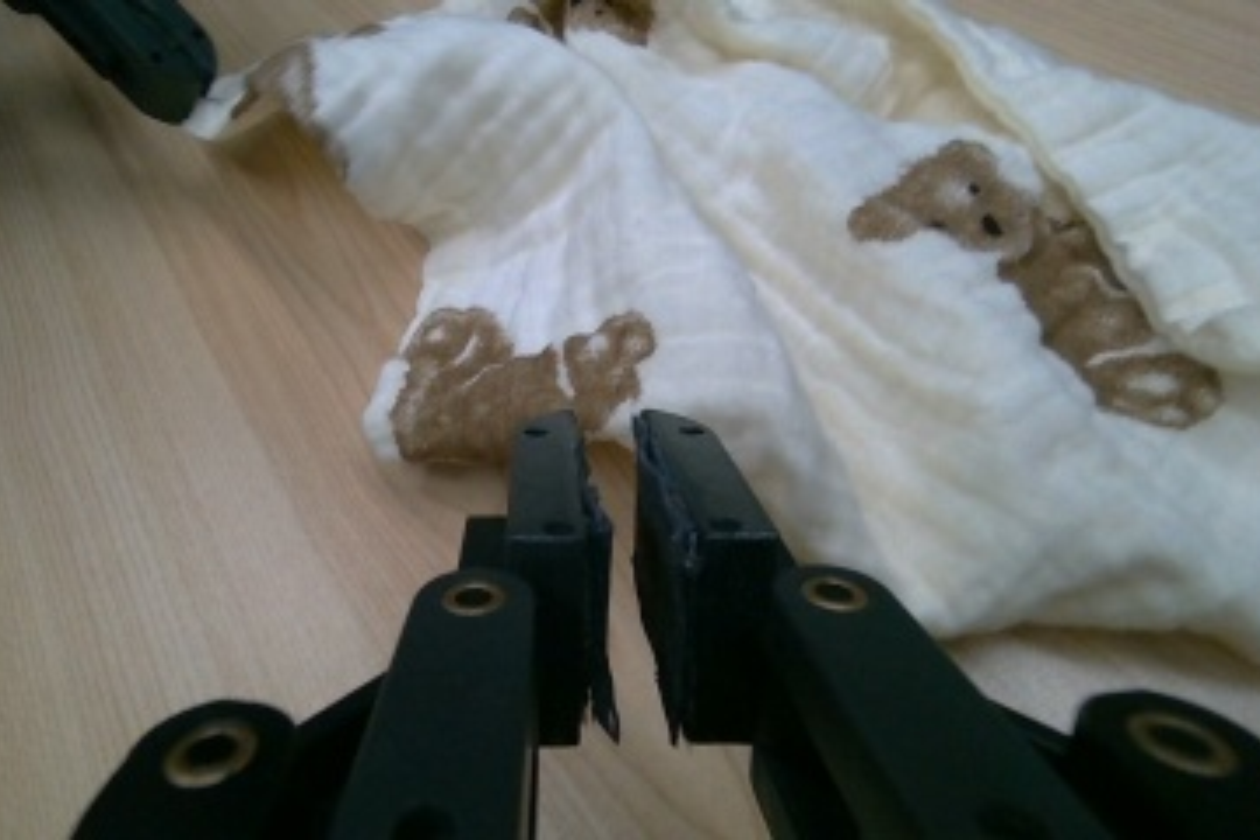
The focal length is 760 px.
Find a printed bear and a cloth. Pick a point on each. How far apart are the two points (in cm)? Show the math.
Printed bear: at (953, 197), depth ~ 14.6 cm
Cloth: at (806, 222), depth ~ 15.4 cm
Difference in the image plane ~ 2.6 cm
Depth difference = 15.4 - 14.6 = 0.8 cm
Straight-line distance = sqrt(difference in the image plane**2 + depth difference**2) = sqrt(2.6**2 + 0.8**2) = 2.7 cm
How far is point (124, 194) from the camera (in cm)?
24.1
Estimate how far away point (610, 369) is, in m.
0.132
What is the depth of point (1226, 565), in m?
0.120
